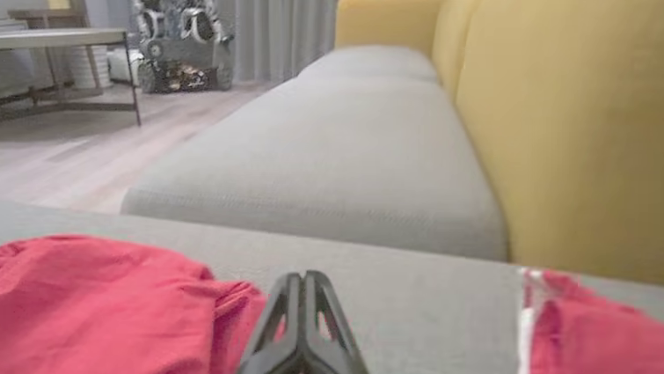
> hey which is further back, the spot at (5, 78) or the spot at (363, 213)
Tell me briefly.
Probably the spot at (5, 78).
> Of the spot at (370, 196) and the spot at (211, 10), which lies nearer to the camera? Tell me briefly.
The spot at (370, 196), by the look of it.
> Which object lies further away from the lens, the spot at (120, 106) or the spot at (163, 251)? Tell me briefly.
The spot at (120, 106) is the more distant one.
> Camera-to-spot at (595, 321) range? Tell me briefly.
The depth is 22.5 cm.
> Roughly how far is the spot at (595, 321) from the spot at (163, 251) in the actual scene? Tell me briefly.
Looks like 24.3 cm.
